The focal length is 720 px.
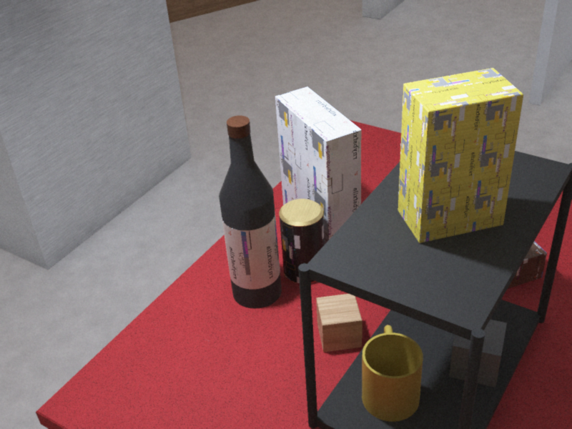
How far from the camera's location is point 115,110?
8.611 ft

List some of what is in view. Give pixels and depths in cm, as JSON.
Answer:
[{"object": "can", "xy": [300, 234], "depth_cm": 105.7}, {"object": "block", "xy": [339, 322], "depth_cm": 97.6}, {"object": "box", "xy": [319, 156], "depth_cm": 105.2}, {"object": "mug", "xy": [391, 361], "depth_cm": 92.9}]

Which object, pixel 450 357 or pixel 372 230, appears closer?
pixel 372 230

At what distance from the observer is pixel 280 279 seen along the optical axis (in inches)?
43.21

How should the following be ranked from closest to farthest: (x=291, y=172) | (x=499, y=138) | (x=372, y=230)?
(x=499, y=138) < (x=372, y=230) < (x=291, y=172)

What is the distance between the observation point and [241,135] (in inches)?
36.57

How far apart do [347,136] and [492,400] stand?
405 millimetres

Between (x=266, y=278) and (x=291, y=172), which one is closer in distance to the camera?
(x=266, y=278)

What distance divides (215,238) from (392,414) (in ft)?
5.975

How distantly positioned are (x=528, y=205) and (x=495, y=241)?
0.257ft

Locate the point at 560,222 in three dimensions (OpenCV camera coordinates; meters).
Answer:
(0.351, 0.010, 0.919)

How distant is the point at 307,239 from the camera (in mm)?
1063

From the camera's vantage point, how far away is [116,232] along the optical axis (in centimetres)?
271.8

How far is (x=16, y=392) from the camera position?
2.127 meters

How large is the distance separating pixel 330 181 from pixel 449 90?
1.224ft

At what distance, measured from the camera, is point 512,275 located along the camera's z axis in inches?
28.77

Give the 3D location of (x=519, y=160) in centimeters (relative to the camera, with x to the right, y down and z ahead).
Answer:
(28.8, -6.7, 88.8)

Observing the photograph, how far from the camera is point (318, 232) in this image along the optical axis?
42.01 inches
